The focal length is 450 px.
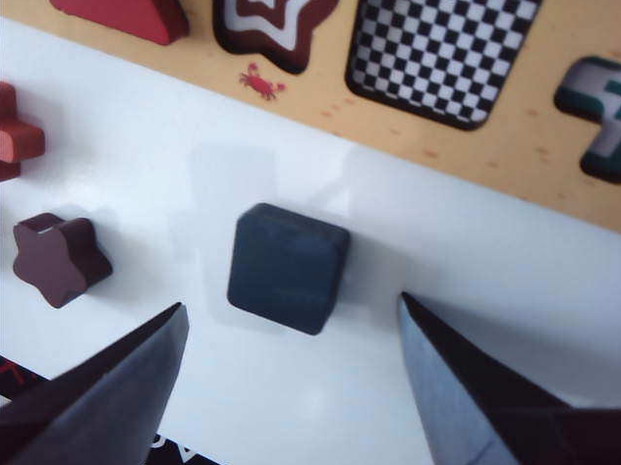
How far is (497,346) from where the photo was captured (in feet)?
0.439

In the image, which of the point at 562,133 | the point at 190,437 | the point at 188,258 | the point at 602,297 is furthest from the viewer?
the point at 190,437

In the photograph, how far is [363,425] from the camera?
16.0 cm

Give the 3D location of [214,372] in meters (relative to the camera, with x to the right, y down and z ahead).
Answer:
(-0.037, 0.054, 0.173)

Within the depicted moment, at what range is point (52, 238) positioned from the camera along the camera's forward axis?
0.511 ft

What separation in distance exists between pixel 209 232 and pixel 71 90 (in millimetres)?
63

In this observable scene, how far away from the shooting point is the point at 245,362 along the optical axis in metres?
0.166

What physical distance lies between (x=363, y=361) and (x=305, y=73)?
94mm

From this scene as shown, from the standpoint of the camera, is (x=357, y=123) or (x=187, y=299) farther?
(x=187, y=299)

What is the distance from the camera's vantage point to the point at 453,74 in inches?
3.99

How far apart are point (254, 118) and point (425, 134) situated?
0.050 metres

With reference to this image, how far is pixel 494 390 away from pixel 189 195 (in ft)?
0.355

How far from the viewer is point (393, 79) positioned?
0.108m

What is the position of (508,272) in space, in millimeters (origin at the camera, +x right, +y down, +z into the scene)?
(55, 11, 124)

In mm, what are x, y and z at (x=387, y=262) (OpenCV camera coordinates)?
(23, 9, 134)

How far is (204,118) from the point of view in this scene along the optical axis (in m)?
0.134

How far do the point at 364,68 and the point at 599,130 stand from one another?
5.4 centimetres

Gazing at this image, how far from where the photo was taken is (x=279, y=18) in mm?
108

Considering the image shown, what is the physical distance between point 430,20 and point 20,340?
8.31 inches

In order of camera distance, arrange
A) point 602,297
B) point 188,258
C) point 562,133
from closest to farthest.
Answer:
point 562,133 < point 602,297 < point 188,258

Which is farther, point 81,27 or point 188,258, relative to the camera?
point 188,258

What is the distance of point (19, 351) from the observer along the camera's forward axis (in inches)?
8.12

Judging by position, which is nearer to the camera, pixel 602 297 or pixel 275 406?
pixel 602 297
